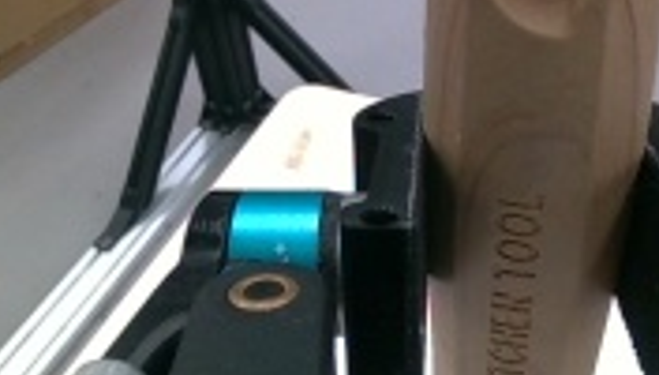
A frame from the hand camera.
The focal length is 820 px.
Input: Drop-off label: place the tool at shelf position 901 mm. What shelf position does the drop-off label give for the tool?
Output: The label gives a shelf position of 901 mm.
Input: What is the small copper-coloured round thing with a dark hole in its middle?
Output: A metal ring or bushing
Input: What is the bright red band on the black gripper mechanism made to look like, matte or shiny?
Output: Shiny, but it's blue, not red.
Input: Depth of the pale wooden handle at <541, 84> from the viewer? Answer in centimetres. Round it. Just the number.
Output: 8
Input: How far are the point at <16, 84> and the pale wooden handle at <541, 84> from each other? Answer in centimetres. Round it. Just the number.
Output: 179
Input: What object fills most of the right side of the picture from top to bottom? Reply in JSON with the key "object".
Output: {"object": "wooden tool handle"}
